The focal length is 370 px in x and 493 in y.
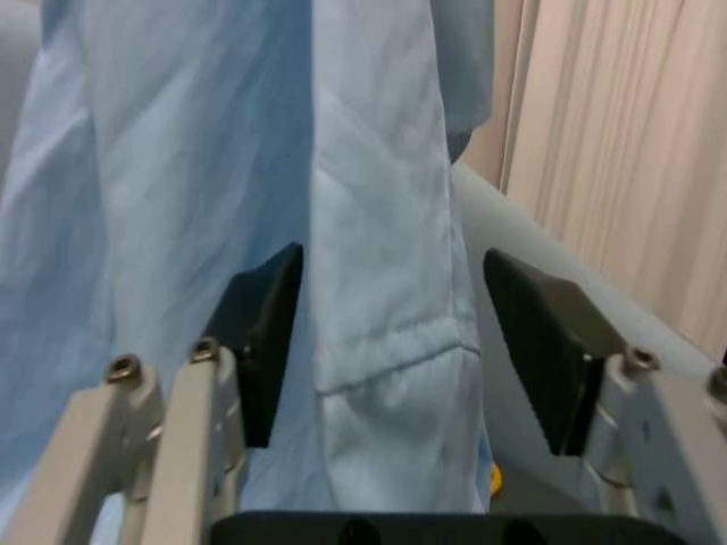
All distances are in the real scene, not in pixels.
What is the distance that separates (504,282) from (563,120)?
937 millimetres

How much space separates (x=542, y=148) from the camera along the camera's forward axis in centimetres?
94.0

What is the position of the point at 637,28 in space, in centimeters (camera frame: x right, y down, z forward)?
(58.9, -39.0, 77.5)

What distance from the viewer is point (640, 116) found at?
0.784 meters

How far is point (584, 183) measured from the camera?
2.879ft

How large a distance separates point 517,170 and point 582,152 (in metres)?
0.157

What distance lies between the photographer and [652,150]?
77.2 centimetres

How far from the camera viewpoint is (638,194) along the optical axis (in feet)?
2.623

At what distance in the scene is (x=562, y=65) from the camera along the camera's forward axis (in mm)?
886

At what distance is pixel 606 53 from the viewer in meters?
0.820

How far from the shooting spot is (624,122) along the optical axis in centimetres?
80.6

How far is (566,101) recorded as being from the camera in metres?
0.892

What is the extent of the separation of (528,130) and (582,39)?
18.4cm

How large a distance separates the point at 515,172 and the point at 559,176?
0.112 meters

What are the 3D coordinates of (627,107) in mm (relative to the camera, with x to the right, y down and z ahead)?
(586, -274, 800)

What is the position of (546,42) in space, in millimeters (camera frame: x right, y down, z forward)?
(464, -431, 908)
